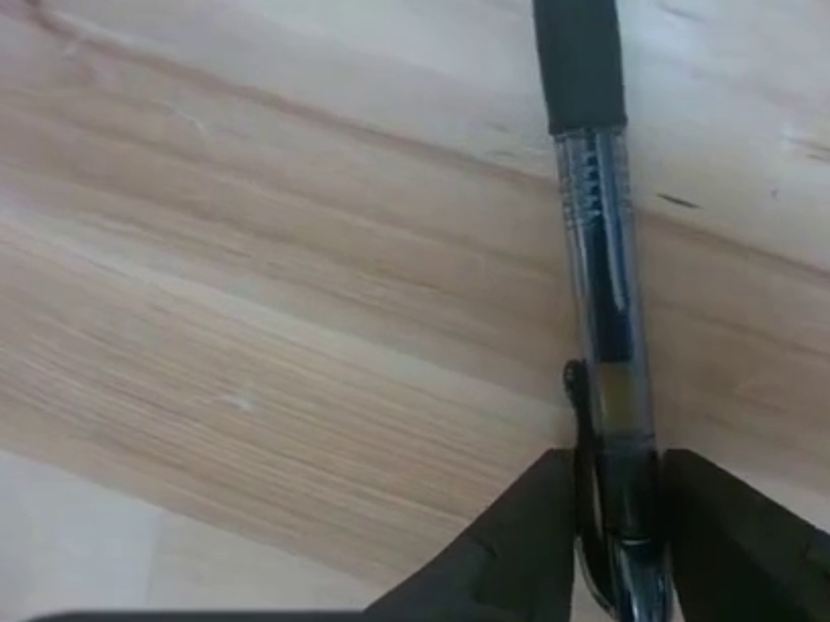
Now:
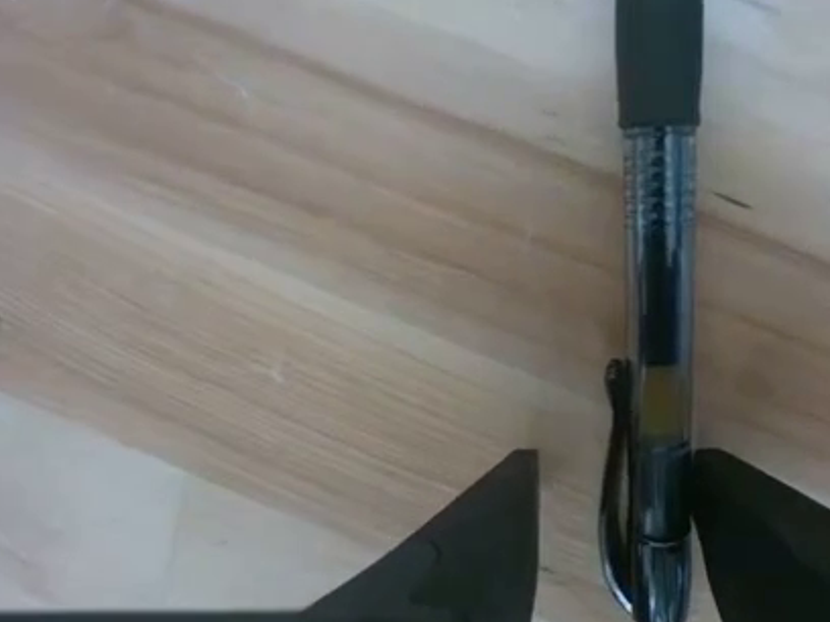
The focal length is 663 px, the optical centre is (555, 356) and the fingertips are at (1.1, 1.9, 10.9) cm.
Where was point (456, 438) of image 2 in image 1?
[427, 452]
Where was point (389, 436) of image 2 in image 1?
[359, 456]
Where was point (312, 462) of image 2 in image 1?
[285, 489]
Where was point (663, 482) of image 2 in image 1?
[630, 478]
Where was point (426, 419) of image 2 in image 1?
[393, 437]
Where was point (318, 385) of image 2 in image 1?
[286, 409]
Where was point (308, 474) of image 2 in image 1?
[282, 501]
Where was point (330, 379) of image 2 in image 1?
[298, 402]
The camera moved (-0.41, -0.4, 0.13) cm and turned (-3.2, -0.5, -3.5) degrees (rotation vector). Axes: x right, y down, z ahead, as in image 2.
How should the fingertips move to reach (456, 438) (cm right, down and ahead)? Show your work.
In image 1: (427, 452)
Lens distortion: small
With the camera's turn undone = (427, 452) rotated by (3.2, 0.5, 3.5) degrees = (429, 407)
Shift in y = 407 - 438 = -31 px
Pixels from centre = 407 - 356 = 51 px
Depth = (focal length * move down - pixels from centre * move ahead) / shift = (663 * (-0.4) - 51 * 0.13) / (-31) = (-265.2 - 6.63) / (-31) = -271.83 / (-31) = 8.8 cm
Right of the camera = (x - centre x) * depth / focal length = (456 - 555) * 8.8 / 663 = -1.3 cm
Down from the camera = (y - centre y) * depth / focal length = (438 - 356) * 8.8 / 663 = 1.1 cm
From the fingertips = (right, down, depth) - fingertips = (-1.3, 1.1, 8.8) - (1.1, 1.9, 10.9) = (-2.4, -0.8, -2.1) cm
Between the fingers? maybe
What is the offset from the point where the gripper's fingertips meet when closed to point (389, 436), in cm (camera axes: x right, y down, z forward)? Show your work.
In image 1: (359, 456)
Lens distortion: small
With the camera's turn undone = (359, 456) rotated by (3.2, 0.5, 3.5) degrees = (362, 406)
Shift in y = 406 - 436 = -30 px
Pixels from centre = 406 - 356 = 50 px
Depth = (focal length * move down - pixels from centre * move ahead) / shift = (663 * (-0.4) - 50 * 0.13) / (-30) = (-265.2 - 6.5) / (-30) = -271.7 / (-30) = 9.1 cm
Right of the camera = (x - centre x) * depth / focal length = (389 - 555) * 9.1 / 663 = -2.3 cm
Down from the camera = (y - centre y) * depth / focal length = (436 - 356) * 9.1 / 663 = 1.1 cm
From the fingertips = (right, down, depth) - fingertips = (-2.3, 1.1, 9.1) - (1.1, 1.9, 10.9) = (-3.4, -0.8, -1.8) cm
Between the fingers? maybe
